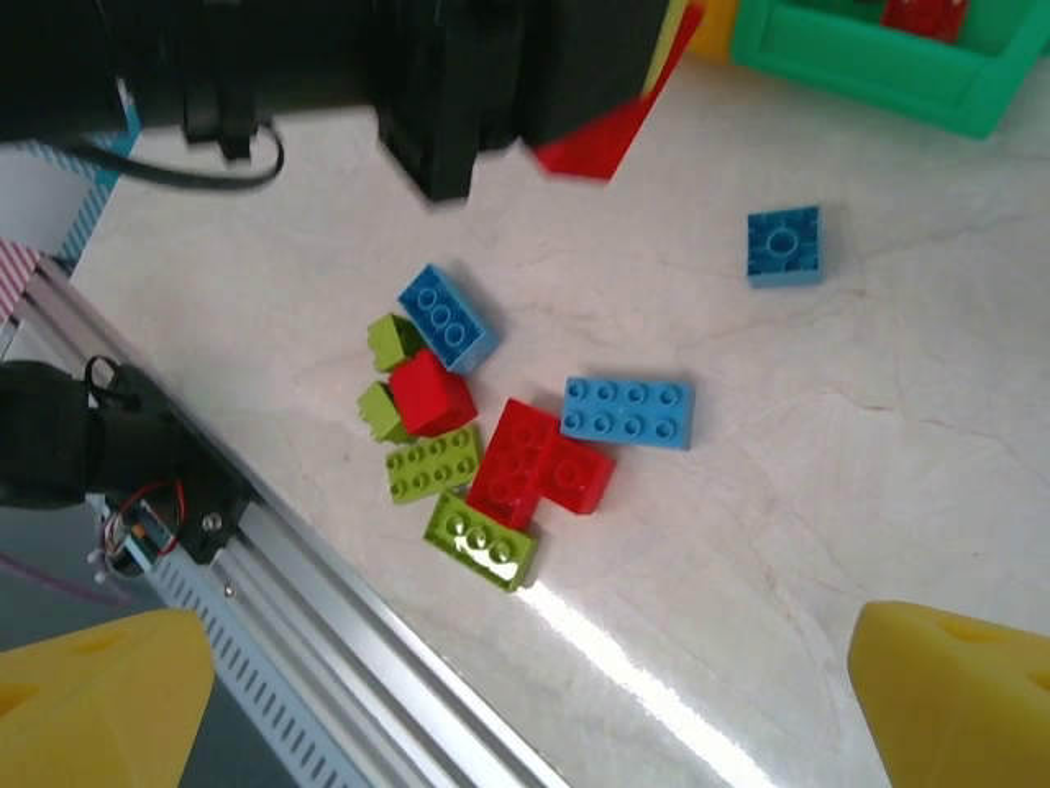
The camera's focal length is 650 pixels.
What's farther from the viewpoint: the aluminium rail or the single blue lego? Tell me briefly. The aluminium rail is the farther one.
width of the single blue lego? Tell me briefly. Just about 33 millimetres.
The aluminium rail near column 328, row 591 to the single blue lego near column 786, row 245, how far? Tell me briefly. It comes to 336 millimetres.
